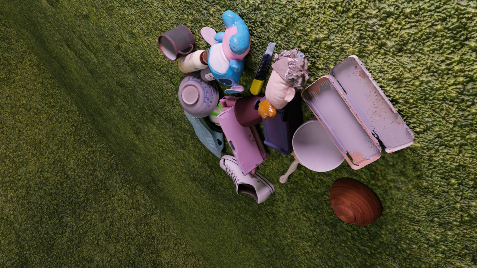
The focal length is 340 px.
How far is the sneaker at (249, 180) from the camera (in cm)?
127.0
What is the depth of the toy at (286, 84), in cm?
78.1
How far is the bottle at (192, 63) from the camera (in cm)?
103.0
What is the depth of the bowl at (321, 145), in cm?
83.7
